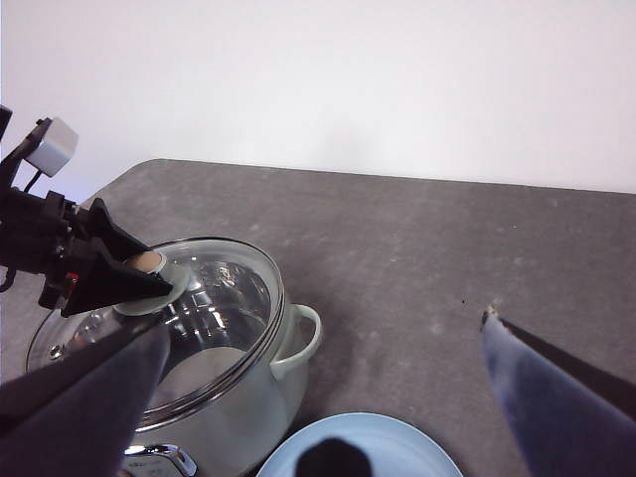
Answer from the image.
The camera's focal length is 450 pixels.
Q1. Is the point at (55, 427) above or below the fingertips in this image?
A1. Below

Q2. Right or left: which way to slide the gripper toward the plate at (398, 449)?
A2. right

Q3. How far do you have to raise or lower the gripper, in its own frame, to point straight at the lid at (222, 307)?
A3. Down 19.5 centimeters

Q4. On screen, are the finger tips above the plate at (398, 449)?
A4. Yes

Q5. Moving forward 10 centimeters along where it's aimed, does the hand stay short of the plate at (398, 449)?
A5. Yes

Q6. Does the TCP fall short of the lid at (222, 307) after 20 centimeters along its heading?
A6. Yes

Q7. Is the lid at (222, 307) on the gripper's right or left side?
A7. left

